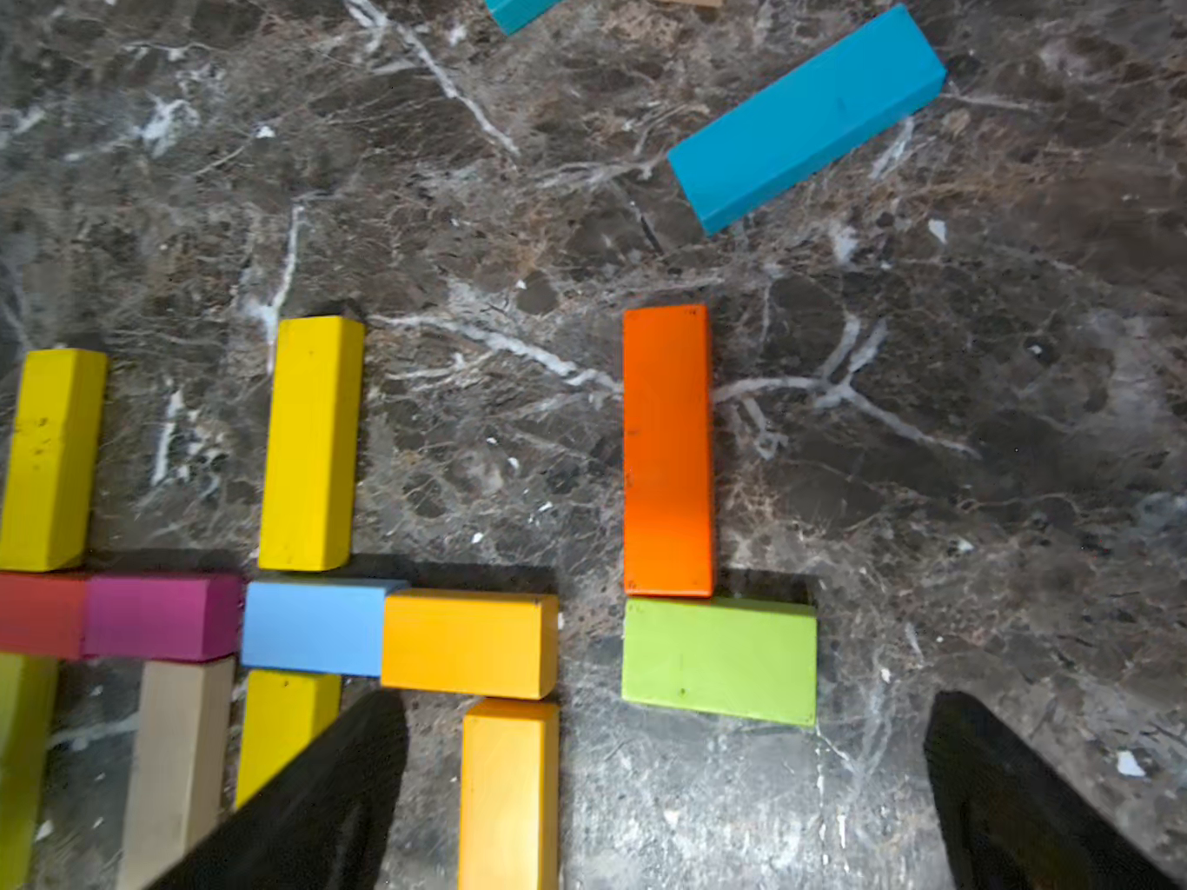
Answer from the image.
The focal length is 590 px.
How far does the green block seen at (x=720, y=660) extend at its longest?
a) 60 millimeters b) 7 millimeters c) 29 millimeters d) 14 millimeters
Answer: a
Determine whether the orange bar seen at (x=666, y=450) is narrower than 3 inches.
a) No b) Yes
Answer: b
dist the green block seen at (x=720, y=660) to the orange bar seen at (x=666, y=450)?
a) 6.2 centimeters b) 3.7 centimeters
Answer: a
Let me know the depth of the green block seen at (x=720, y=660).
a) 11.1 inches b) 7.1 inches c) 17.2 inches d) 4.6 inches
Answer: b
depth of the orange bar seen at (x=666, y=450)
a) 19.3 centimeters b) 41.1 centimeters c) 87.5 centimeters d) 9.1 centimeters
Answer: a
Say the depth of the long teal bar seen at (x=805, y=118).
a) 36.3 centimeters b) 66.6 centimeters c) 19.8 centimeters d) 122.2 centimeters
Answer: c
